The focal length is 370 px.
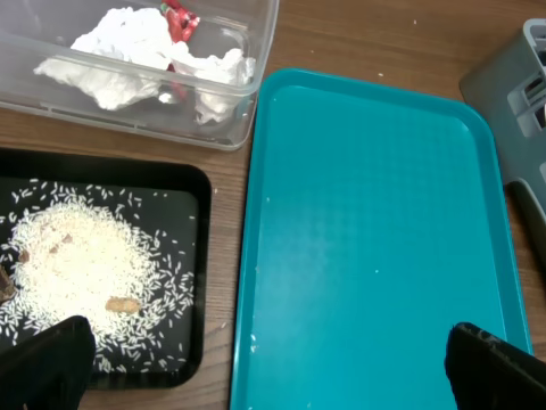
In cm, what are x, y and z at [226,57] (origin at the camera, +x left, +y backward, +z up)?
(5.2, -41.4, 16.5)

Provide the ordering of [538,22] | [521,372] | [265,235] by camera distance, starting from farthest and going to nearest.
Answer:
[538,22] → [265,235] → [521,372]

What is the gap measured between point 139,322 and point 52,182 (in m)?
0.153

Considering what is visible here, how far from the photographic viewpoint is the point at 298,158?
408 millimetres

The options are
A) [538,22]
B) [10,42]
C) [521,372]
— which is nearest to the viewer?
[521,372]

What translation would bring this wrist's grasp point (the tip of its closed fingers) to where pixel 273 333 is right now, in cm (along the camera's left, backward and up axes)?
(-0.2, -24.1, -8.3)

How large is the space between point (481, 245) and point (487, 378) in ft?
1.284

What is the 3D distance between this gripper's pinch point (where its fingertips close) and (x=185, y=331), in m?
0.250

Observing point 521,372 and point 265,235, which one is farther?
point 265,235

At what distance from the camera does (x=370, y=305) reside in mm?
365

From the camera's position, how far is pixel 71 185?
344 millimetres

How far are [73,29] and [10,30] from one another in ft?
0.196

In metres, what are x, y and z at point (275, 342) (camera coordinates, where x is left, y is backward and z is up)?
(-0.003, -0.334, -0.124)

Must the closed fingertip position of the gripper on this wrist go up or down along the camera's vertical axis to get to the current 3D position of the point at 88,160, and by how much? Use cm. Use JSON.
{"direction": "up", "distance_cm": 7.3}

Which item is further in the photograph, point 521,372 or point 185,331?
point 185,331

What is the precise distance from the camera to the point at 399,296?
0.375m

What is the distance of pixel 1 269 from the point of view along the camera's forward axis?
0.295 meters

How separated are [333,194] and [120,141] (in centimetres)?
22.8

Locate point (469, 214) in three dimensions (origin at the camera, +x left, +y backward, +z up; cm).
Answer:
(-23.0, -43.1, -1.1)

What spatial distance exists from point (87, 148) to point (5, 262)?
125mm

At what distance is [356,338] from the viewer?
35.1 cm

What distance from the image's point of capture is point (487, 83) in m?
0.471

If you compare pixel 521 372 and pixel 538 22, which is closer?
pixel 521 372

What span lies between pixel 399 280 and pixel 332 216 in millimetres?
95

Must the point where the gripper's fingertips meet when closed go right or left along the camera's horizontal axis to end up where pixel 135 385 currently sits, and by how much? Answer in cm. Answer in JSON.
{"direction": "left", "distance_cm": 10.9}

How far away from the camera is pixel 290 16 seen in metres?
0.487

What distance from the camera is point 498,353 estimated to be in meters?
0.076
